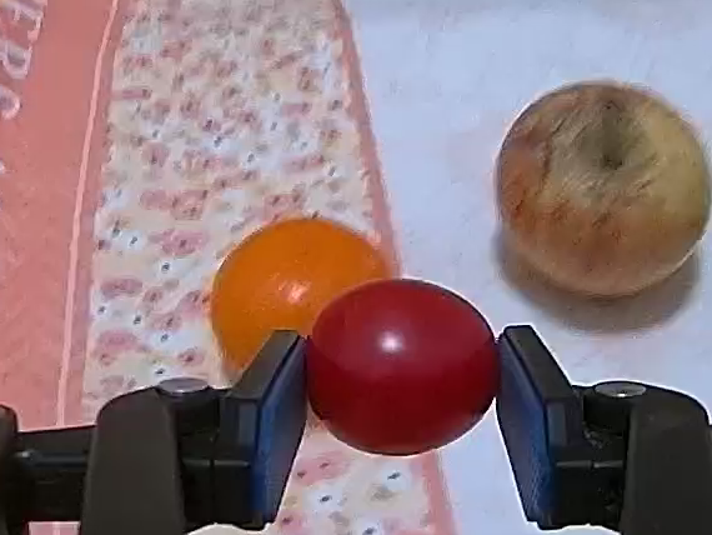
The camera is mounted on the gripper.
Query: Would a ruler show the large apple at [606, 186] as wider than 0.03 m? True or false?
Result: True
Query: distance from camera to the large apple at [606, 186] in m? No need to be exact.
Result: 0.28 m
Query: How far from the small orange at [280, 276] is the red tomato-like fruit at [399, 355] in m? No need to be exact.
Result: 0.13 m
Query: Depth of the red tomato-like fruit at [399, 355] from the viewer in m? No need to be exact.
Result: 0.14 m
